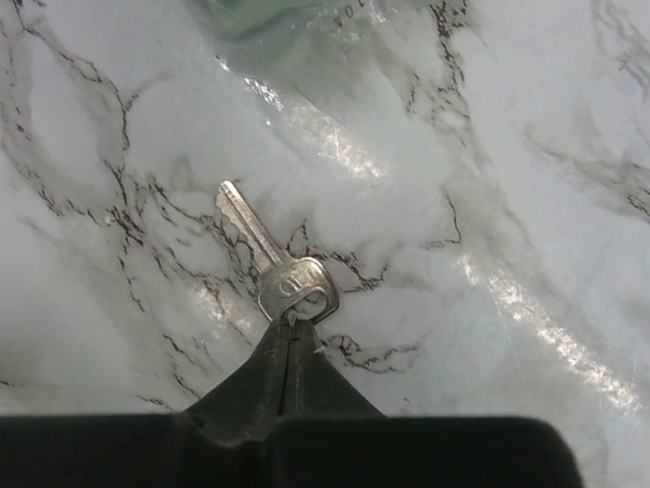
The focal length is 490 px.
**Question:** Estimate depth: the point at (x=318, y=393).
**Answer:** 9 cm.

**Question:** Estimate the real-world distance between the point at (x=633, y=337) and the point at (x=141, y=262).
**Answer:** 16 cm.

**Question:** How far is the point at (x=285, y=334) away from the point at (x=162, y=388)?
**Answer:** 6 cm.

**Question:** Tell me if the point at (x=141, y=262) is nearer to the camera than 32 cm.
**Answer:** Yes.

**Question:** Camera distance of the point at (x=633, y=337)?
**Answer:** 15 cm.

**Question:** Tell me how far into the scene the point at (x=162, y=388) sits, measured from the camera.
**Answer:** 16 cm.

